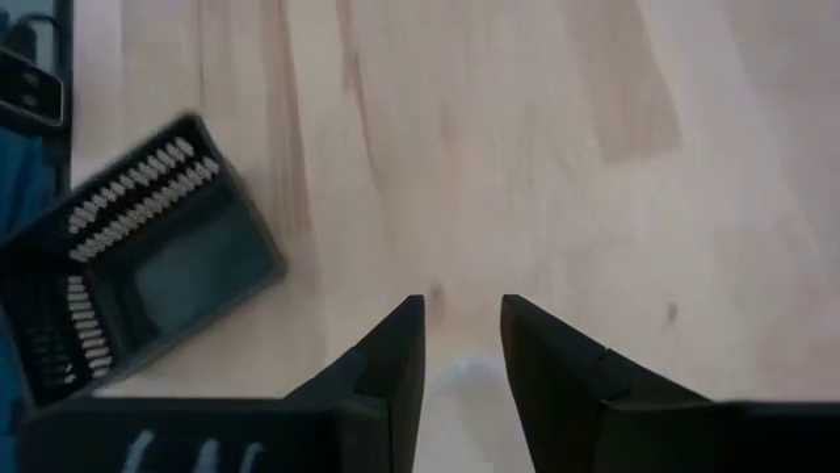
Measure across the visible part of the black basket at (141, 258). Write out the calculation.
Actual size: about 14.6 cm
Opposite edges: (12, 339), (242, 189)
Size in the image = sqrt((242 - 12)^2 + (339 - 189)^2) = 275 px
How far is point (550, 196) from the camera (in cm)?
25.0
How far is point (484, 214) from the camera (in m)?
0.254
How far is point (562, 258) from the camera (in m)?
0.241
